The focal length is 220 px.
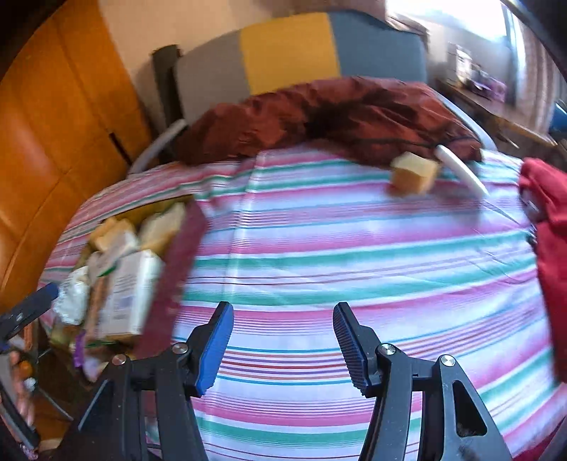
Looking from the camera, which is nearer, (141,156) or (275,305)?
(275,305)

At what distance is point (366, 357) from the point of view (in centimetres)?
7.1

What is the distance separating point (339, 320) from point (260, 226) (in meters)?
0.190

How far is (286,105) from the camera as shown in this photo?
32.2cm

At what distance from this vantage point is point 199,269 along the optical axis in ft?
0.822

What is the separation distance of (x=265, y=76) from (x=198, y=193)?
690 millimetres

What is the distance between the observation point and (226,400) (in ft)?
0.508

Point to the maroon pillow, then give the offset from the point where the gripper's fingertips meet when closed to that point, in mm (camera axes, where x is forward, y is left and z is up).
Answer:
(354, 109), offset (182, -126, 278)

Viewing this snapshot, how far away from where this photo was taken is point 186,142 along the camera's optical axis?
41.1cm

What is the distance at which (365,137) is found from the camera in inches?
11.93

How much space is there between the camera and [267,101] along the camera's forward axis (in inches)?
12.44

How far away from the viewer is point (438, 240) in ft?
0.692

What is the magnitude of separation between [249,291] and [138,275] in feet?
0.394

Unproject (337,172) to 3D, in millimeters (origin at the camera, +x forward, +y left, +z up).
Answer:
(314, -85, 115)

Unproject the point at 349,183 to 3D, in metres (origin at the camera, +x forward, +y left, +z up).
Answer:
(0.294, -0.098, 0.092)

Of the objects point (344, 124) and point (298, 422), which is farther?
point (344, 124)

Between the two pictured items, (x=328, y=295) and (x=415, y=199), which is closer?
(x=328, y=295)

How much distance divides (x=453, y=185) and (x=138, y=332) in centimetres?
44.8
